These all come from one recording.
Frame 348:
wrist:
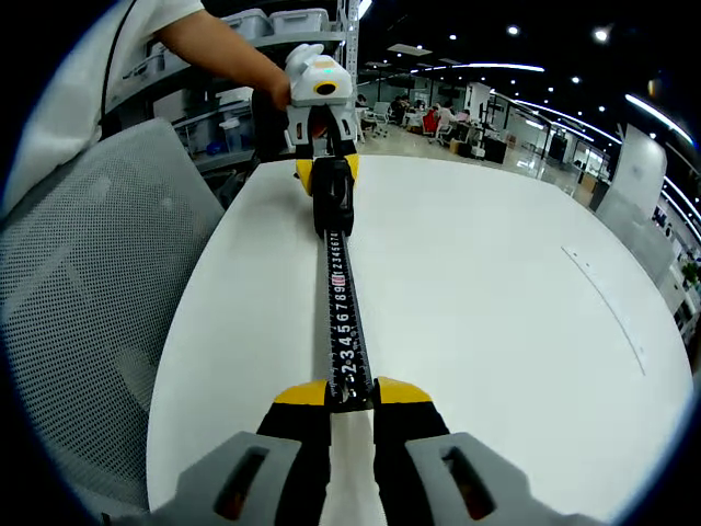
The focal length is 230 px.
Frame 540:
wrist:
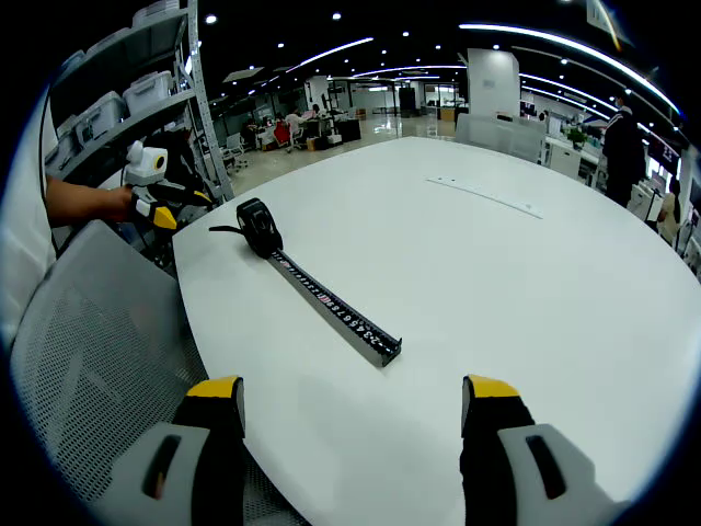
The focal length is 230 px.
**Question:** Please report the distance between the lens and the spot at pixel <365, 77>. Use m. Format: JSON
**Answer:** {"result_m": 4.739}

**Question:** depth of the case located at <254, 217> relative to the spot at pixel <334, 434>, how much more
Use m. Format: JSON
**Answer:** {"result_m": 0.161}

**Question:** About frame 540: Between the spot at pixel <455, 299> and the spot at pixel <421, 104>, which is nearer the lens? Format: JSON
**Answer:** {"result": "spot at pixel <455, 299>"}

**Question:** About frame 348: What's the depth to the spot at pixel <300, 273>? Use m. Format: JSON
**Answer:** {"result_m": 0.226}

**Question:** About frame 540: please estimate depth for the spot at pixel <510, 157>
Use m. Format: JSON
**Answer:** {"result_m": 0.718}

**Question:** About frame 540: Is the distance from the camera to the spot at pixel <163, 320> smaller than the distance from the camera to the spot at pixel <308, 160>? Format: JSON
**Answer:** {"result": true}

